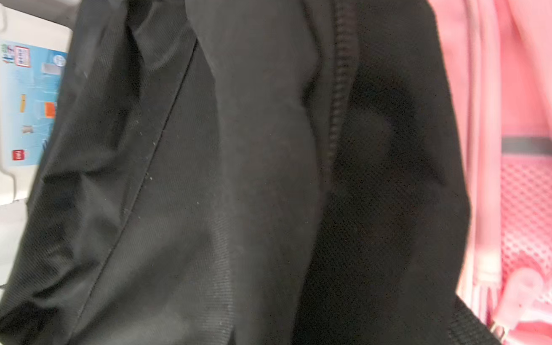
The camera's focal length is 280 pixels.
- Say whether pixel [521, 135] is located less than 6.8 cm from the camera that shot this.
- No
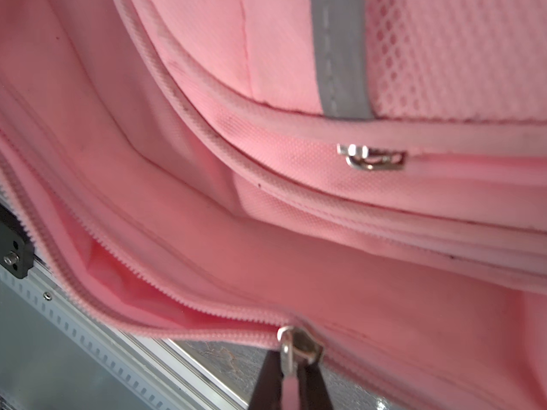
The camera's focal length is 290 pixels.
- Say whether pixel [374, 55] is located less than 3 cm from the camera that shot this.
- No
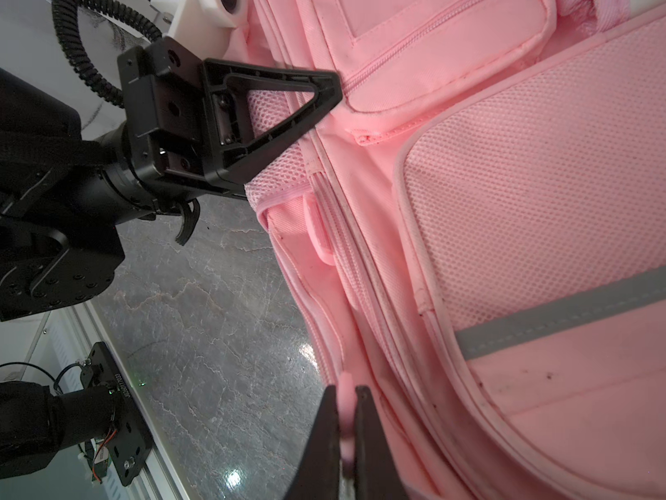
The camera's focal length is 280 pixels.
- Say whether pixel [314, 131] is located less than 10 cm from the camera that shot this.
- No
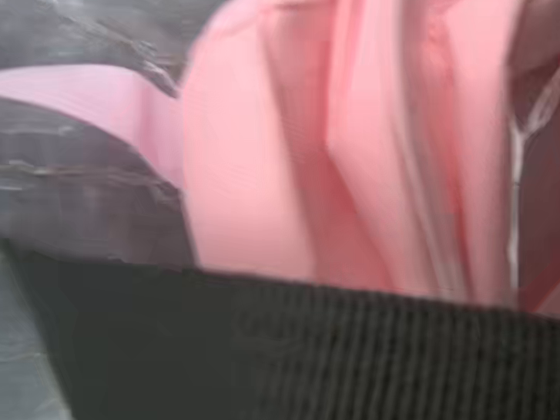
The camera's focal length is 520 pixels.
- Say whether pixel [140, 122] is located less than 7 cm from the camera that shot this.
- No
